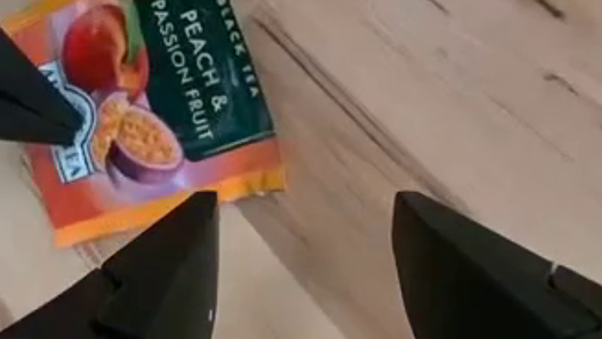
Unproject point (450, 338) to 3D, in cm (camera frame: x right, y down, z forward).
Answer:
(2.0, 2.3, 8.6)

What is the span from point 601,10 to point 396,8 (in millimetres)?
36

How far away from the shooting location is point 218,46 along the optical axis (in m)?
0.135

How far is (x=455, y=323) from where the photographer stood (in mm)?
85

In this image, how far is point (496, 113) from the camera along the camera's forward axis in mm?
118

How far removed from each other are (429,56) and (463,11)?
0.41 inches

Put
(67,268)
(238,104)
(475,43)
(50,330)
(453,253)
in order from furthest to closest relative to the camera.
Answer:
(67,268) > (238,104) > (475,43) > (453,253) > (50,330)

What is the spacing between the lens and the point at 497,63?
0.116m

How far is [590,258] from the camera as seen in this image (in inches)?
4.69

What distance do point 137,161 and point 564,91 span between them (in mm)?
99

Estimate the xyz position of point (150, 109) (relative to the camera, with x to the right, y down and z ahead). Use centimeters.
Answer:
(-3.7, -1.5, 14.5)

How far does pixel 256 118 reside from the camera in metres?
0.136

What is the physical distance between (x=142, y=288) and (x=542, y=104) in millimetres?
83

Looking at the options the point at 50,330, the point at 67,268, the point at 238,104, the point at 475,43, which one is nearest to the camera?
the point at 50,330

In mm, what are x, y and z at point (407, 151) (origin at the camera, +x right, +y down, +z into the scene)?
(22, -4, 126)

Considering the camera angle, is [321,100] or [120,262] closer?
[120,262]

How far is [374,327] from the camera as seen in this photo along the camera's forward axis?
138mm

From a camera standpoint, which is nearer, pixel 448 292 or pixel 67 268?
pixel 448 292

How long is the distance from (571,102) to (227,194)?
0.250ft

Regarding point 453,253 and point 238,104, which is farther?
point 238,104

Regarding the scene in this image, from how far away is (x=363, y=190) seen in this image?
13.1 centimetres

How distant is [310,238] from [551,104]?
0.058 metres

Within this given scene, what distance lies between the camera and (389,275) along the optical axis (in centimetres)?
13.4
